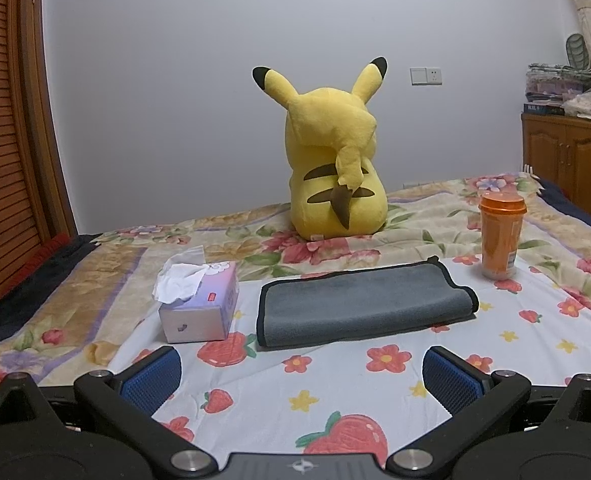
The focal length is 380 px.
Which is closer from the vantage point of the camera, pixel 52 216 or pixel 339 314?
pixel 339 314

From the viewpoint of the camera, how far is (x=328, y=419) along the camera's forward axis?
1.107 ft

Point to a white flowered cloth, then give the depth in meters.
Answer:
[554, 358], 0.352 meters

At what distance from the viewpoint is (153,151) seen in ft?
5.822

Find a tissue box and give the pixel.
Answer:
(200, 305)

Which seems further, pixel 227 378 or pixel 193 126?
pixel 193 126

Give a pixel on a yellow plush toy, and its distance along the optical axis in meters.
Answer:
(334,176), 0.840 meters

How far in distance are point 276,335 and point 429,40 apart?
1.806m

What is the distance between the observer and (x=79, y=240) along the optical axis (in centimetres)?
96.2

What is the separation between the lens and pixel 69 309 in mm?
613

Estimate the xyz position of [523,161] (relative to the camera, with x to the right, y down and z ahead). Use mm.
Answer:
(1318, -476, 1865)

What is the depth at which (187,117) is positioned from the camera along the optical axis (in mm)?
1734

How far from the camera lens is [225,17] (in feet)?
5.194

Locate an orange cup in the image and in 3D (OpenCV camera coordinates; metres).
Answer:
(501, 236), at (0.327, -0.009, 0.536)

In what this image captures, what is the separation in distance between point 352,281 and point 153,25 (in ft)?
5.560

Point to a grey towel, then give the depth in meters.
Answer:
(364,305), 0.511 meters

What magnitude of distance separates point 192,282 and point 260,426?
25.8cm

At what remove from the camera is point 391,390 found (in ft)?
1.198

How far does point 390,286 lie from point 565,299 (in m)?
0.289

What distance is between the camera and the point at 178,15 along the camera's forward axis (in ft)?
5.110

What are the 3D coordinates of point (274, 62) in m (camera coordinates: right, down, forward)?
(-0.107, -0.858, 1.673)
